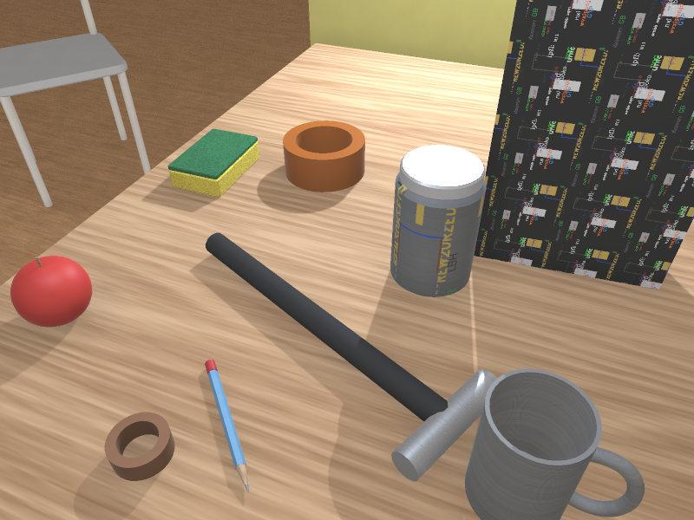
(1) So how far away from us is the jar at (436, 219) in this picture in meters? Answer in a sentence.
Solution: The depth is 0.509 metres.
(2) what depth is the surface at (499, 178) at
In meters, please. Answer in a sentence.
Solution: Its depth is about 0.560 metres.
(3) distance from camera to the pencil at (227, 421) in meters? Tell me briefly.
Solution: Looks like 0.455 metres.
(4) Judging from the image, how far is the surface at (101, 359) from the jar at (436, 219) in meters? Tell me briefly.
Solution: Roughly 0.335 metres in a straight line.
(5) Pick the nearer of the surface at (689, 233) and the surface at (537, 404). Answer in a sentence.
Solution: The surface at (537, 404) is nearer the lens.
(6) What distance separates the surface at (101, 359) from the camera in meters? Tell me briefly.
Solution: About 0.517 metres.
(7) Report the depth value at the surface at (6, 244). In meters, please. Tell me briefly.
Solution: Around 1.919 metres.
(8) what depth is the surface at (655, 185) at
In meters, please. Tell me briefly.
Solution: Looks like 0.517 metres.
